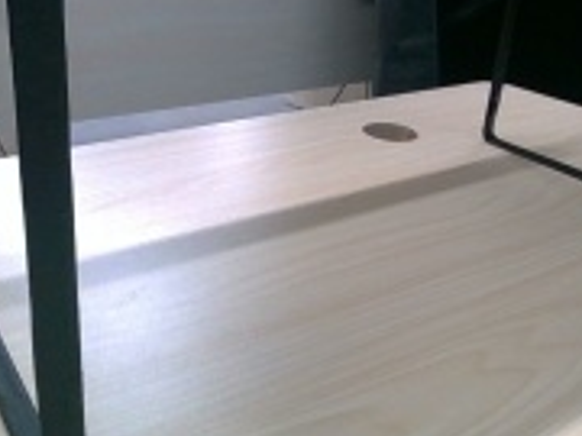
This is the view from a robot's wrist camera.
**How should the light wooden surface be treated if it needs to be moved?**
It should be held firmly by its edges and kept level, taking care not to scratch its finish.

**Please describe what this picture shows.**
The picture shows a light wood-grain surface with a round hole near its far edge, dark frame pieces at the left and right, and a grey panel behind it.

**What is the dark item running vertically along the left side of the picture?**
A dark upright bar

**What's the additional depth of the spot at pixel x=418, y=66 compared with the spot at pixel x=231, y=192? A rough figure will do.**
approximately 86 centimetres

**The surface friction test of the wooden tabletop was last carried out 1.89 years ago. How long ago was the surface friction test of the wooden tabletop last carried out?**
The test was last carried out 1.89 years ago.

